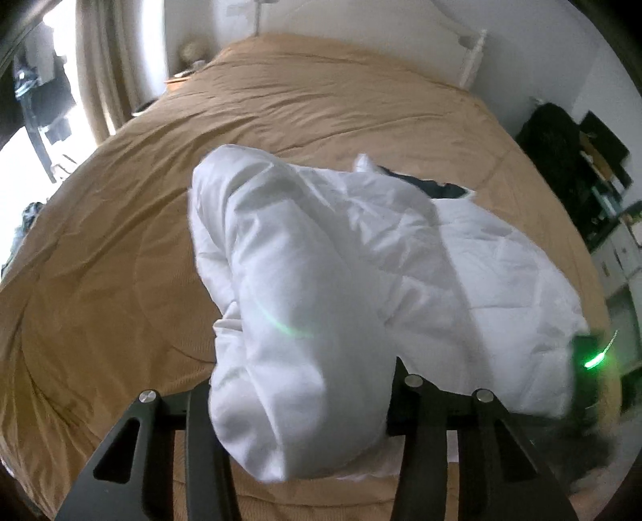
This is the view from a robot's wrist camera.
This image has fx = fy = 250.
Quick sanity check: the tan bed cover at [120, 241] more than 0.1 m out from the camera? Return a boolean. true
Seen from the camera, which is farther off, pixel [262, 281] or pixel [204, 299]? pixel [204, 299]
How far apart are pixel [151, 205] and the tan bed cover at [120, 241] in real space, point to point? ~0.070 m
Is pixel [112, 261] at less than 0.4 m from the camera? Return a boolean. true
